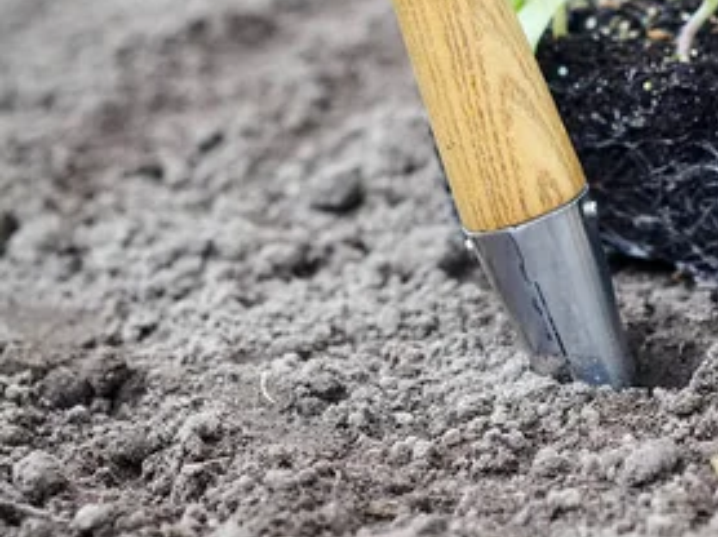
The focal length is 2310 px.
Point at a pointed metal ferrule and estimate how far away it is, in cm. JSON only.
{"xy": [559, 293], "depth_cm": 62.6}
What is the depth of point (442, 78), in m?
0.61
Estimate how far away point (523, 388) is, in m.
0.64
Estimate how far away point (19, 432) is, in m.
0.63
